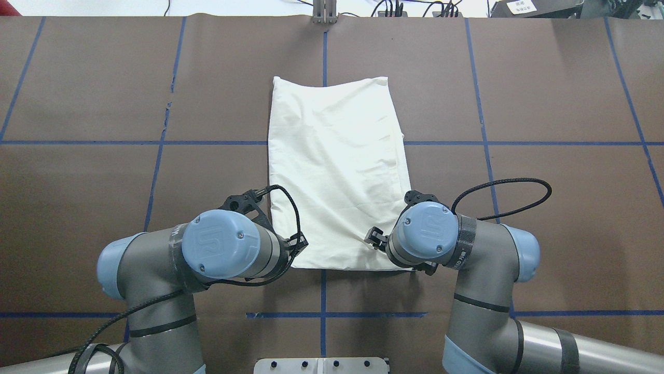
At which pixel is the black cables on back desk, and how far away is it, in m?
(390, 6), 1.138 m
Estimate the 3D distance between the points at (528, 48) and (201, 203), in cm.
97.0
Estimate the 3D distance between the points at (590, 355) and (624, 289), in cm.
44.0
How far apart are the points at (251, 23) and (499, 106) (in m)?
0.716
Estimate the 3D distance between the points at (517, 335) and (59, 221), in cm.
93.7
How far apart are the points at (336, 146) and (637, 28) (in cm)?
94.1
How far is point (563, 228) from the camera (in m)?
0.827
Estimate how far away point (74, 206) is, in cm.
82.9
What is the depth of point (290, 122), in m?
0.891
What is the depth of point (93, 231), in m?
0.813
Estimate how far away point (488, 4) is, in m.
1.186
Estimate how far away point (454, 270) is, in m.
0.792
